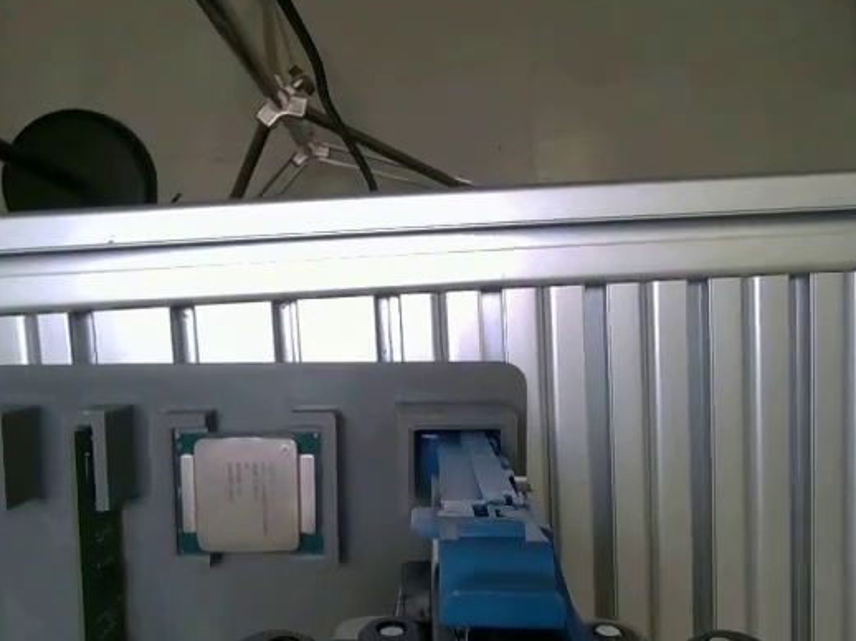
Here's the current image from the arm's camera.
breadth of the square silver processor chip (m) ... 0.037
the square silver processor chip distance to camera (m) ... 0.235
